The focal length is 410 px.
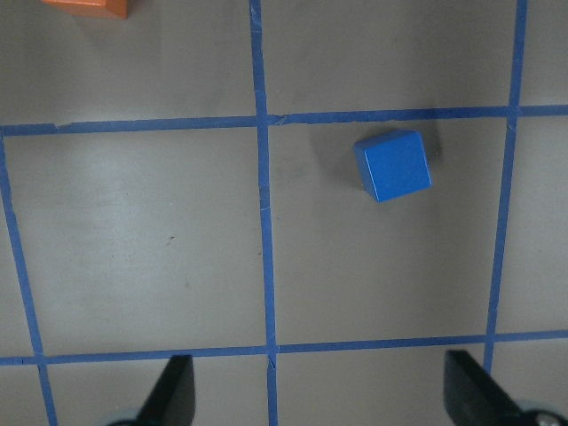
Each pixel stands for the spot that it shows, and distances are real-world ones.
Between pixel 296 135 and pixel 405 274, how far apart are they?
7.16 inches

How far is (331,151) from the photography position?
0.394 m

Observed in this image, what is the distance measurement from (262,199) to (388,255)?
14.1 centimetres

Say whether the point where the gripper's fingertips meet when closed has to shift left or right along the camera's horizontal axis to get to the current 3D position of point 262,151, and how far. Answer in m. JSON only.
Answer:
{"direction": "left", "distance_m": 0.034}

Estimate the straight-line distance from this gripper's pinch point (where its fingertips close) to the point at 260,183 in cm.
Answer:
25.6

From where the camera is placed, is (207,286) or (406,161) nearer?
(406,161)

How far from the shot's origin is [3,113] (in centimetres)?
37.5

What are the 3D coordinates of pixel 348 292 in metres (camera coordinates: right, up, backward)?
(0.065, -0.083, -0.430)

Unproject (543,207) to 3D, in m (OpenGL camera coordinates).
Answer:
(0.260, 0.006, -0.415)

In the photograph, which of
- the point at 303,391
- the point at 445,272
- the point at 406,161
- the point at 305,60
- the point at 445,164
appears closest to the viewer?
the point at 406,161

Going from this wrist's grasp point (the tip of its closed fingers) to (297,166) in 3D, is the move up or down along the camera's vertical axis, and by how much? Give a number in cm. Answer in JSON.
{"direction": "up", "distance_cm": 10.2}

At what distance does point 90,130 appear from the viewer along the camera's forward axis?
1.251 feet

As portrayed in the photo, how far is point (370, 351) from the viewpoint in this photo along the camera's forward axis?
0.448 m

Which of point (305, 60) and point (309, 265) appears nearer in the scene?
point (305, 60)

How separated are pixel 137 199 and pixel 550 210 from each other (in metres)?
0.412

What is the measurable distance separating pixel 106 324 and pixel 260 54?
0.312 metres

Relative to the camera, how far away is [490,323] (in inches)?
17.53

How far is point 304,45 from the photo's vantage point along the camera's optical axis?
1.213ft

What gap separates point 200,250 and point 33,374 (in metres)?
0.232

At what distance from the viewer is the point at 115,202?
399 millimetres

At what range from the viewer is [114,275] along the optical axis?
417 millimetres

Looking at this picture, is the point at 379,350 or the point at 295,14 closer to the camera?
the point at 295,14

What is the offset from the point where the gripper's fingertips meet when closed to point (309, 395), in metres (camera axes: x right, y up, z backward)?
(0.014, -0.145, -0.300)

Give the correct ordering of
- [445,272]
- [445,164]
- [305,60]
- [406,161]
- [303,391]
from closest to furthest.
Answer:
[406,161] < [305,60] < [445,164] < [445,272] < [303,391]

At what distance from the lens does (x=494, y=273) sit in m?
0.431

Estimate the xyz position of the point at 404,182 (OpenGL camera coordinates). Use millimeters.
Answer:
(101, 26, -352)

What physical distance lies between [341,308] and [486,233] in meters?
0.167
